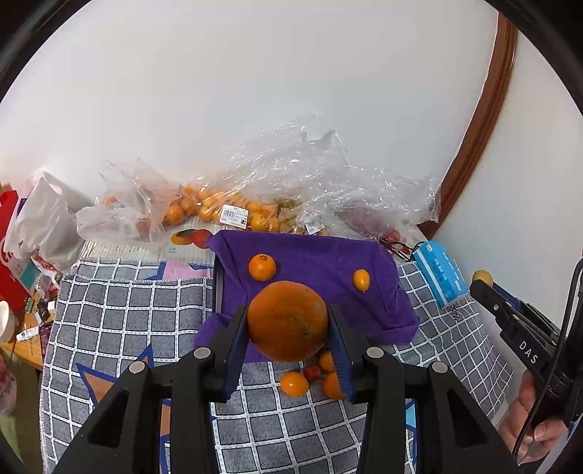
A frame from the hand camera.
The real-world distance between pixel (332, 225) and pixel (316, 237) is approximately 5.4 cm.
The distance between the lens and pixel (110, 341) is 21.8 cm.
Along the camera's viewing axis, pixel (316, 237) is 41.5 cm out.
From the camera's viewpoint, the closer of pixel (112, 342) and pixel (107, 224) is pixel (112, 342).
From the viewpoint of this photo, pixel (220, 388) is 6.3 cm away.
